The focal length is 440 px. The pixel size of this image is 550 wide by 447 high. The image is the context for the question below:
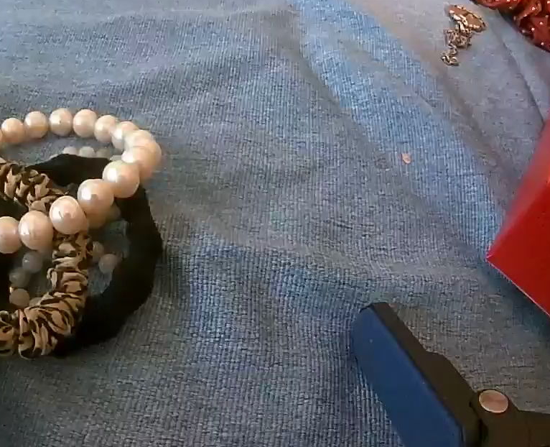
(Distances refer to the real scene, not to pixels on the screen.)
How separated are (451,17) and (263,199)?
188 mm

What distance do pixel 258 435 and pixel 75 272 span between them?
0.186 ft

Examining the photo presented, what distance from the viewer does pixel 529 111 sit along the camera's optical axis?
19.2cm

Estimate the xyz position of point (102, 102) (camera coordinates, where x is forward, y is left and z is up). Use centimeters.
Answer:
(14.7, 6.2, 4.4)

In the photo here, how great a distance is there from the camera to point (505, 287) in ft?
0.423

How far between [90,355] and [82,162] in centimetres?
5.3

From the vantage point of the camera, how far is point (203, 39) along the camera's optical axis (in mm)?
177

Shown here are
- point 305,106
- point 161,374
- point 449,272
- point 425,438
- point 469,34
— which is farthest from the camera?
point 469,34

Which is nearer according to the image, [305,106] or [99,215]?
[99,215]

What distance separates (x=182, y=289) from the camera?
0.112 meters

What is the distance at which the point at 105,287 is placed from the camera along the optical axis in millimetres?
102

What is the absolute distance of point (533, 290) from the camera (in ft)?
0.392

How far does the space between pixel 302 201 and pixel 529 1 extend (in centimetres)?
23.1

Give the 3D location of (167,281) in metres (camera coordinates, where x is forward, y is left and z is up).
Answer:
(0.113, 0.028, -0.015)

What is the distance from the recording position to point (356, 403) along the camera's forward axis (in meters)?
0.103

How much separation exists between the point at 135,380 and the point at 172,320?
18 mm

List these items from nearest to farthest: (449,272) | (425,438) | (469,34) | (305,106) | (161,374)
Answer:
1. (425,438)
2. (161,374)
3. (449,272)
4. (305,106)
5. (469,34)

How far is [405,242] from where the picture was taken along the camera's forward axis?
0.438ft

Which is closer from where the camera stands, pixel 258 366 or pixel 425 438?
pixel 425 438

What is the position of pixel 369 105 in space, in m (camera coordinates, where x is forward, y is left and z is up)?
(0.167, -0.039, 0.045)

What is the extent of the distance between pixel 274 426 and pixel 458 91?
0.165 m

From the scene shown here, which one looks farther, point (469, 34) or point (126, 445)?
point (469, 34)

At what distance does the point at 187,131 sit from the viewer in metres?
0.146
